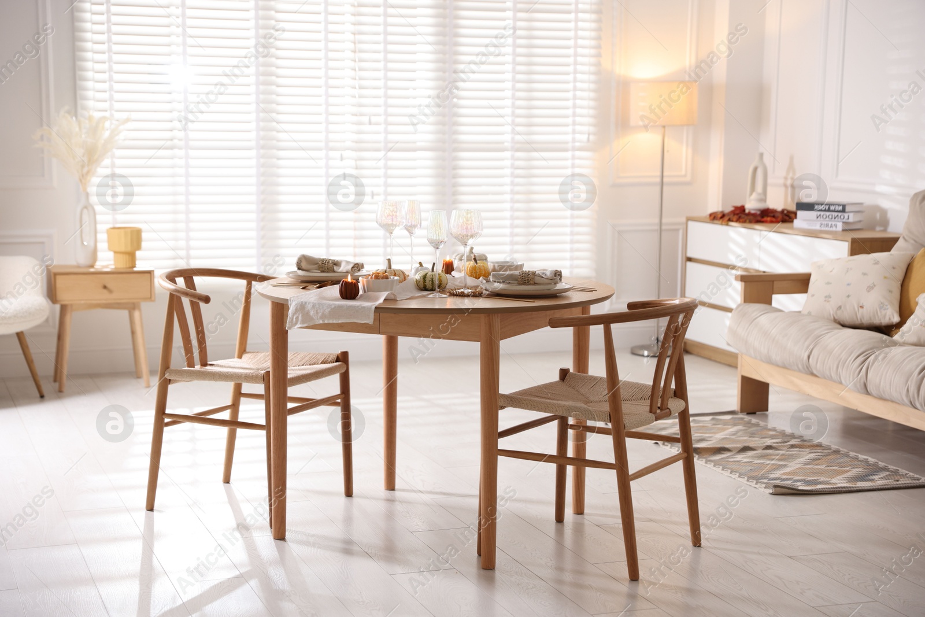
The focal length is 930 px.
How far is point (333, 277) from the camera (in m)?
2.85
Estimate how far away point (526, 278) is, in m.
2.63
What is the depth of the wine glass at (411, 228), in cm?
277.5
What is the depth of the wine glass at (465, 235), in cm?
268.9
